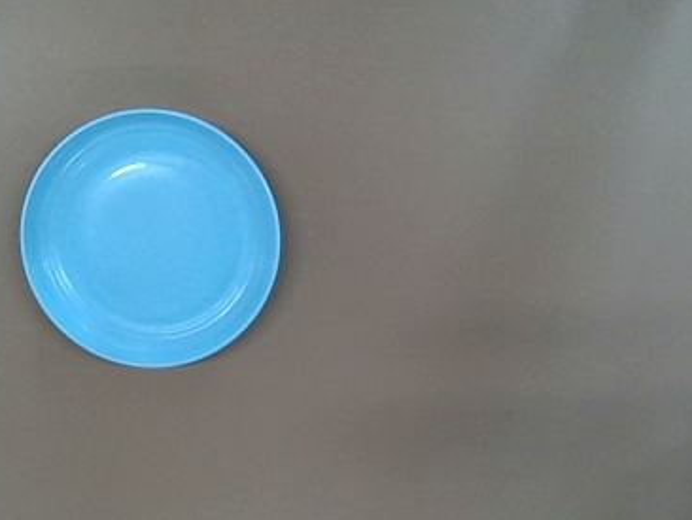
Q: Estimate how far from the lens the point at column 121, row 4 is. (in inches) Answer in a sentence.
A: It's 21.3 inches away.
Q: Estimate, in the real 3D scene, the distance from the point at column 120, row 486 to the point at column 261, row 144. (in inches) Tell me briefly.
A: About 12.1 inches.
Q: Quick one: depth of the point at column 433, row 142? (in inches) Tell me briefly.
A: Roughly 23.1 inches from the viewpoint.
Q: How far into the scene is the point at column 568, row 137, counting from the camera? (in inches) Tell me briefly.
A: Around 23.5 inches.
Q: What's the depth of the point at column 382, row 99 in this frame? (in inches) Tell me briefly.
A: Somewhere near 22.7 inches.
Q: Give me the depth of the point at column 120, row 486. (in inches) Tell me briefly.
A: About 23.3 inches.
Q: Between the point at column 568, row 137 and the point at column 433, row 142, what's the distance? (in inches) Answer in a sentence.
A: My estimate is 4.1 inches.
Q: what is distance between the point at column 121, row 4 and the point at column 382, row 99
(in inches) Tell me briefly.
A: Best guess: 8.3 inches.
